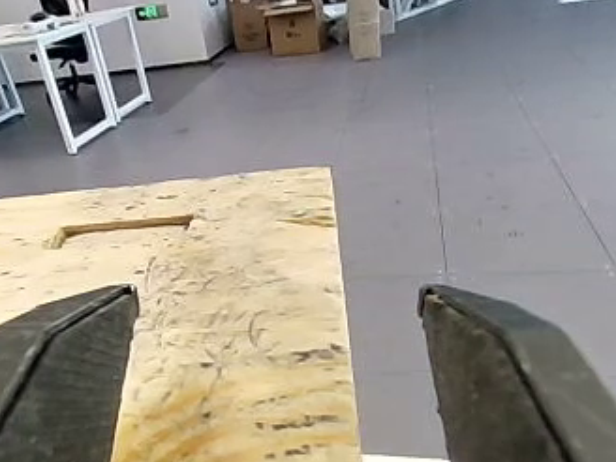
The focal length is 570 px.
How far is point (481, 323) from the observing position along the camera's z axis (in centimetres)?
7.6

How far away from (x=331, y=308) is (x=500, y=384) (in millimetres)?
96

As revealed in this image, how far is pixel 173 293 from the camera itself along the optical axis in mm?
181

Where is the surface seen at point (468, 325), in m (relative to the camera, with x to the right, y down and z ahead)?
(0.022, 0.013, 0.079)

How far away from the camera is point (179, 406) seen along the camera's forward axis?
0.132m

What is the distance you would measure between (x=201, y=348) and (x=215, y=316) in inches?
0.59

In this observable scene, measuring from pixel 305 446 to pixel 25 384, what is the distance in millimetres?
70

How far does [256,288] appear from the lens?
0.581 feet

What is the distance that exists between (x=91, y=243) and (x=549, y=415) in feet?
0.659

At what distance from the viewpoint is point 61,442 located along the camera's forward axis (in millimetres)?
68

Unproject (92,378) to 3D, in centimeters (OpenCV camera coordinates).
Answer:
(-3.1, 2.1, 7.9)

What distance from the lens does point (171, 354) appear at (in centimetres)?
15.1

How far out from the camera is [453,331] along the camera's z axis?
0.274ft

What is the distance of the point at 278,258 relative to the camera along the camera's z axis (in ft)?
0.637

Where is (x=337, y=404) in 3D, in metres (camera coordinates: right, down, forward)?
(0.007, 0.040, 0.127)

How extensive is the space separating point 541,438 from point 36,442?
5.5 cm

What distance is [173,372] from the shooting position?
0.472 feet
